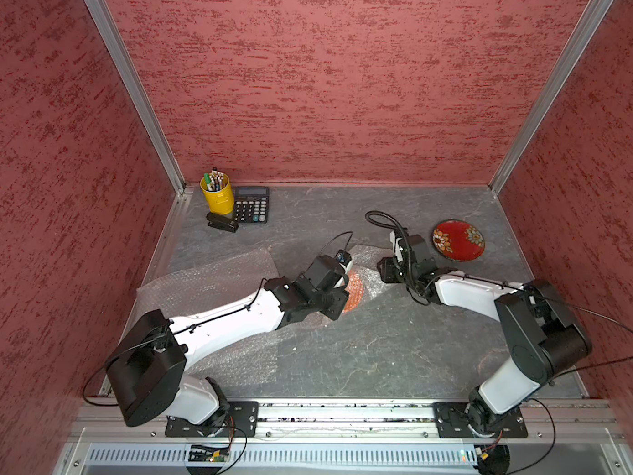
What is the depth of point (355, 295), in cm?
92.8
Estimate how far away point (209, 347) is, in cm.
47.7
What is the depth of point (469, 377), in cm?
82.4
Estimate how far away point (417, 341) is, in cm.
87.8
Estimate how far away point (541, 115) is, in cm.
101.2
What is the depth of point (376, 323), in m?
0.907
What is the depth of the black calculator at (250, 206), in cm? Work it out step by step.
Edges: (232, 206), (269, 206)
True size ≈ 12.8 cm
Size in pixels = 269 − 232 = 37 px
Focal length ≈ 330 px
Distance = focal length × true size / size in pixels = 330 × 12.8 / 37 = 114.2 cm
